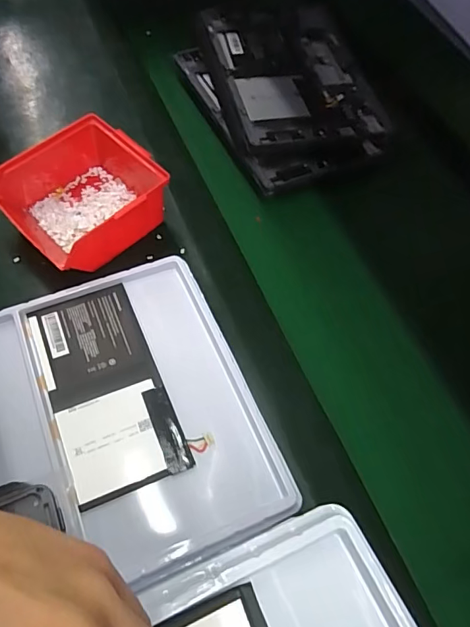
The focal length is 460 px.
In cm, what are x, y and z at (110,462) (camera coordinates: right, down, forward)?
(-9.8, 11.5, 34.7)

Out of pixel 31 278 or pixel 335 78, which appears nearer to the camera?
pixel 31 278

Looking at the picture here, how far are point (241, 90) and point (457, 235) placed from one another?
0.974 feet

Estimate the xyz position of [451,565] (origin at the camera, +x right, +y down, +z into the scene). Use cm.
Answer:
(15.7, 18.6, 36.7)

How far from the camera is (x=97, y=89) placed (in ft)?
1.838

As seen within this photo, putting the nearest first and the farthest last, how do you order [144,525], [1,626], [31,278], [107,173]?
[1,626], [144,525], [31,278], [107,173]

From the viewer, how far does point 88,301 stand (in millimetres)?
405

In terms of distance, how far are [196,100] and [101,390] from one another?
398 millimetres

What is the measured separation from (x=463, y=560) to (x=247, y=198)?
38.5 cm

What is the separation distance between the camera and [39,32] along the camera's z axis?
0.625m

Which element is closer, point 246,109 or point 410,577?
point 410,577

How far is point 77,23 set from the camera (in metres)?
0.635

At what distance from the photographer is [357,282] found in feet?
1.673

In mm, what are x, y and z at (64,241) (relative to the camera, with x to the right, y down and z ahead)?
(-171, -72, 437)

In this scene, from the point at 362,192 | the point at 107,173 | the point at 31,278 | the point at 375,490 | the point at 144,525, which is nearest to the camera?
the point at 144,525

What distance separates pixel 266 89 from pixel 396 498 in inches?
17.55

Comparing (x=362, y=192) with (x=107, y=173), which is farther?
(x=362, y=192)

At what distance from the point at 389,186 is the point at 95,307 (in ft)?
1.215

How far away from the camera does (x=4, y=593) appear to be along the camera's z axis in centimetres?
14.0

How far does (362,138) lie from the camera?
0.535 m

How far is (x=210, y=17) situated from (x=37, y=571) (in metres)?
0.657

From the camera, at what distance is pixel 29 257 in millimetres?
435

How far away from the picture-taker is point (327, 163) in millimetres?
535
